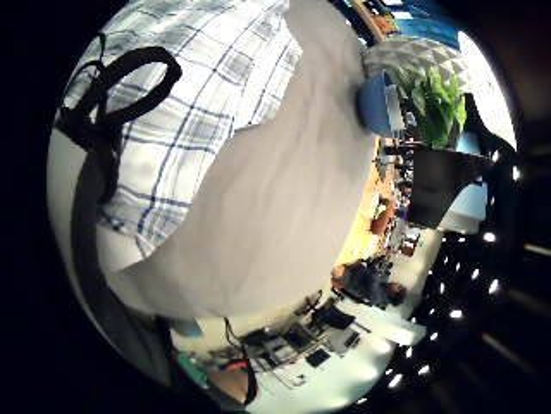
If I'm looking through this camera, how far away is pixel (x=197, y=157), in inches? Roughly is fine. 3 in
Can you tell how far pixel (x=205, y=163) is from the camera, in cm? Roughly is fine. 8 cm
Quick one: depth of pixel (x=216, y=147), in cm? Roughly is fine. 8 cm
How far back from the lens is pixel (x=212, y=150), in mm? 83 mm
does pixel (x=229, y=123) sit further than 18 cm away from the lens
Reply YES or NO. NO
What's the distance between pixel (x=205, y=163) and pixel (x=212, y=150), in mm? 9 mm
